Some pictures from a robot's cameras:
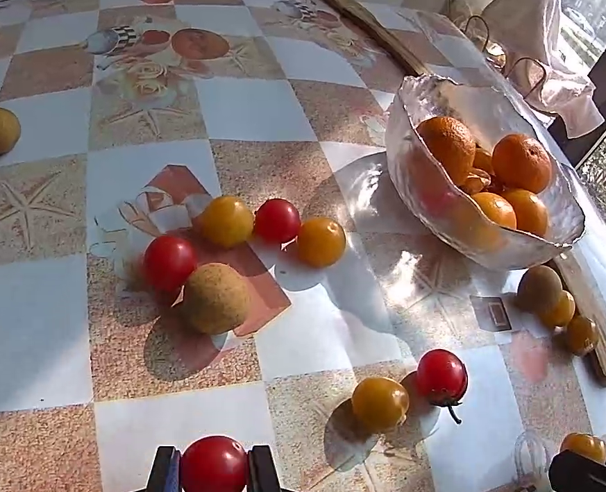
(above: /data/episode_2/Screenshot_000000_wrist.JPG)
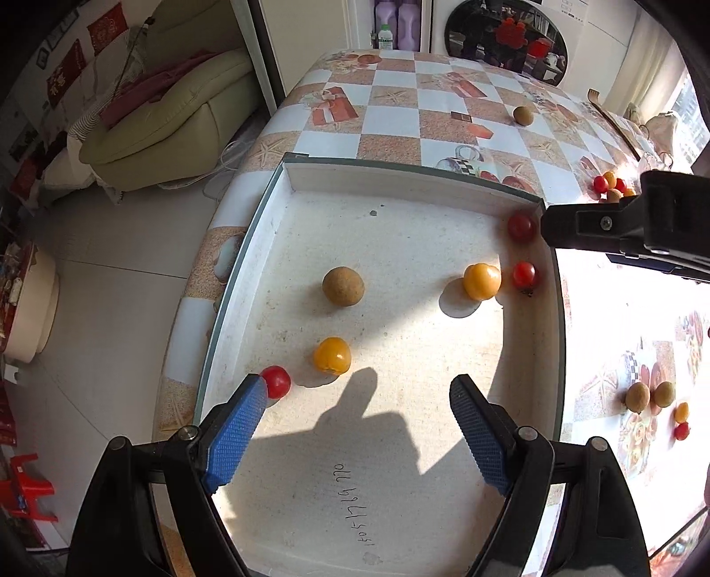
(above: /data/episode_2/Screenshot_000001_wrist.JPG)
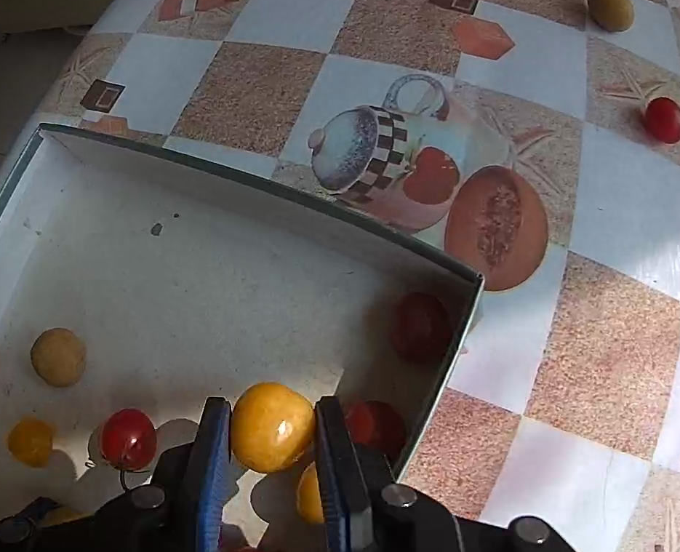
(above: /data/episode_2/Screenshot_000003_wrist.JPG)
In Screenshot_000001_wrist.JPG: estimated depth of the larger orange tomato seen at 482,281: 16 centimetres
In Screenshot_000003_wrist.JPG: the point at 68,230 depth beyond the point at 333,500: 11 centimetres
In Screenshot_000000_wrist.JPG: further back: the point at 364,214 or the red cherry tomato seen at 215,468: the point at 364,214
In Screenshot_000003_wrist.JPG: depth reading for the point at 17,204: 18 centimetres
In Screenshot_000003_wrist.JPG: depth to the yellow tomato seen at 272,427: 11 centimetres
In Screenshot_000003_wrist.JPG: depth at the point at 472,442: 15 centimetres
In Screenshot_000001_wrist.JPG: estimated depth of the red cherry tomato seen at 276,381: 15 centimetres
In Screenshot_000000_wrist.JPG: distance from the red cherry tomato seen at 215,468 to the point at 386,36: 39 centimetres
